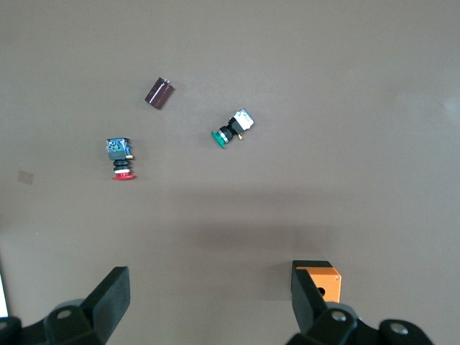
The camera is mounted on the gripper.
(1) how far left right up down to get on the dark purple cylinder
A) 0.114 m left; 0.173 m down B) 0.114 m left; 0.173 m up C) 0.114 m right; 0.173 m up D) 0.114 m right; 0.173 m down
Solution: B)
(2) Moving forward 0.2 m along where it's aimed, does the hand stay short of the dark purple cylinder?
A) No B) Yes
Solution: B)
